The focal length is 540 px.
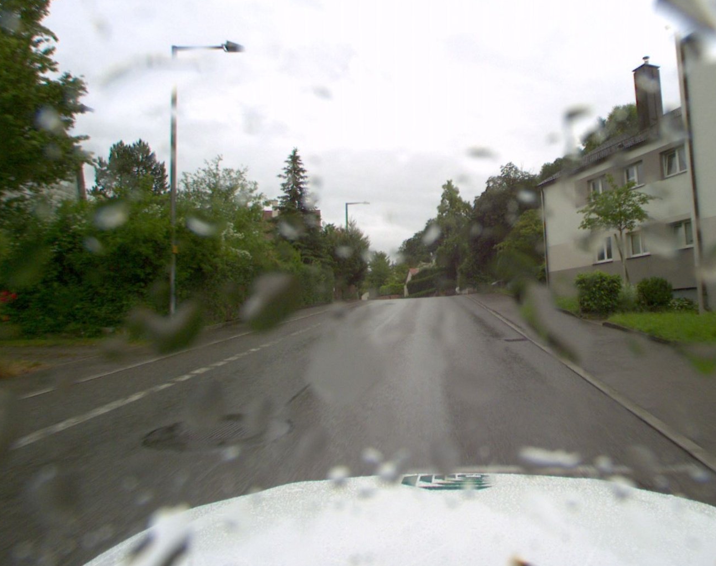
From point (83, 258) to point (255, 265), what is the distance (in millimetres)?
7193

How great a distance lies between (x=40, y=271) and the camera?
50.3 feet

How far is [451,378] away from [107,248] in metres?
10.4

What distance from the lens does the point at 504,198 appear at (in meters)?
39.1

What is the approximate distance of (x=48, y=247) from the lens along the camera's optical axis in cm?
1501

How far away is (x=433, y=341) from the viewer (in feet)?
39.8

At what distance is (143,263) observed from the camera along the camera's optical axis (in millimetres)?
15402

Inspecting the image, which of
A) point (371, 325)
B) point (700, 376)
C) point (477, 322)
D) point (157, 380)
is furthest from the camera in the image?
point (371, 325)

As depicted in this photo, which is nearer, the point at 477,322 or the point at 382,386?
the point at 382,386

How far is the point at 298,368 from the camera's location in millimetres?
9485

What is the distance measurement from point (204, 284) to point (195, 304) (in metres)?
0.72

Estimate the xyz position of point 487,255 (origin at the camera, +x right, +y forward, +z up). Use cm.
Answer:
(1088, 4284, 221)

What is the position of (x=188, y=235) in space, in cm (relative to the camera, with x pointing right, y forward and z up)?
(-456, 1588, 132)

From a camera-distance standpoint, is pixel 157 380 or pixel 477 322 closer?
pixel 157 380

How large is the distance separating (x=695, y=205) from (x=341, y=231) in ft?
114

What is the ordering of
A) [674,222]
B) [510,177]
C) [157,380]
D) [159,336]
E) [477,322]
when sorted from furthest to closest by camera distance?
[510,177] → [674,222] → [477,322] → [159,336] → [157,380]

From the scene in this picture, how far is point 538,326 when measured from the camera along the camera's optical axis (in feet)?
44.7

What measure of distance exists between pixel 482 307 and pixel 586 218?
241 inches

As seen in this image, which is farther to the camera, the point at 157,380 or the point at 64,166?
the point at 64,166

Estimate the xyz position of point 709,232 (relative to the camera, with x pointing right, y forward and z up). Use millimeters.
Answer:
(9844, 13680, 1390)

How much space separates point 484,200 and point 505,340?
3337 cm

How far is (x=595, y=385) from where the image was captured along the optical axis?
676cm

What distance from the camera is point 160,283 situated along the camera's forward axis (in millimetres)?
15351
